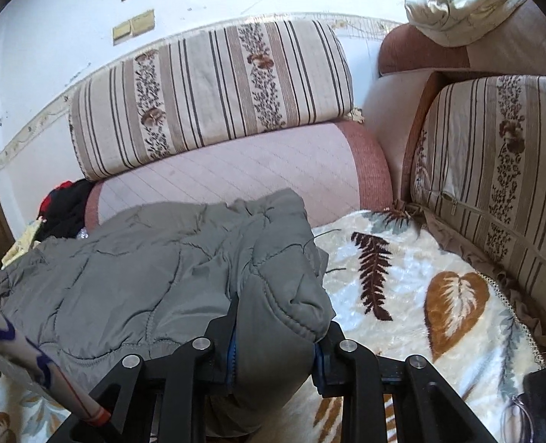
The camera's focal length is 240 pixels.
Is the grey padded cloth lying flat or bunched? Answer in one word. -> Bunched
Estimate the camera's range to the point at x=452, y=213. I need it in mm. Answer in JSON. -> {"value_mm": 349}
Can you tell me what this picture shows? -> Black gripper arms hold up a grey padded garment in front of a sofa with striped floral cushions and a leaf-patterned cover on the seat.
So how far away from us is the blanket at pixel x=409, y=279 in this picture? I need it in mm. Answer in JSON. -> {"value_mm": 291}
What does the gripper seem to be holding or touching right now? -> It seems to be gripping a piece of grey padded fabric that looks like a jacket.
